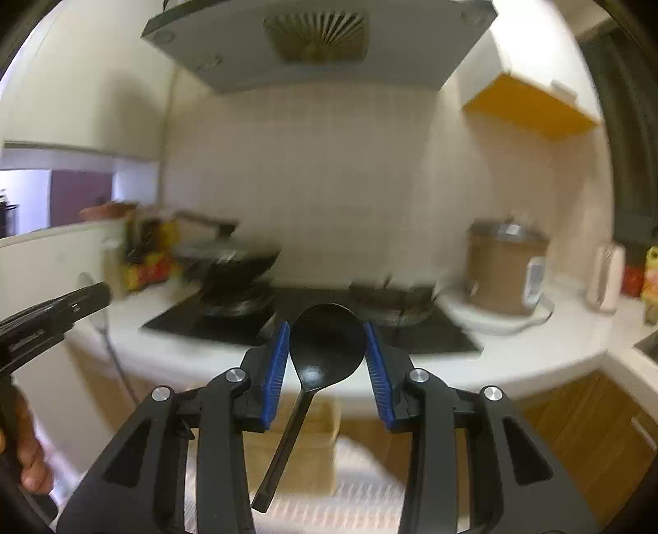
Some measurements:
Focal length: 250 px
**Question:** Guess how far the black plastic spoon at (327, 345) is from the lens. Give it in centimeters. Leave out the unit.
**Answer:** 12.1

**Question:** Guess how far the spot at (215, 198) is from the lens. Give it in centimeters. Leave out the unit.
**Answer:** 89.1

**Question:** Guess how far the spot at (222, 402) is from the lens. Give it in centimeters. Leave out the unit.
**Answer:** 6.5

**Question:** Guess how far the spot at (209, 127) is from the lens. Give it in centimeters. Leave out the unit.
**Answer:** 83.2

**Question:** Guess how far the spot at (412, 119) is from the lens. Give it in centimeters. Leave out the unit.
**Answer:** 78.0

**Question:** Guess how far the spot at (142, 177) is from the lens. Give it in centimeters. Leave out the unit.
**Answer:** 86.1

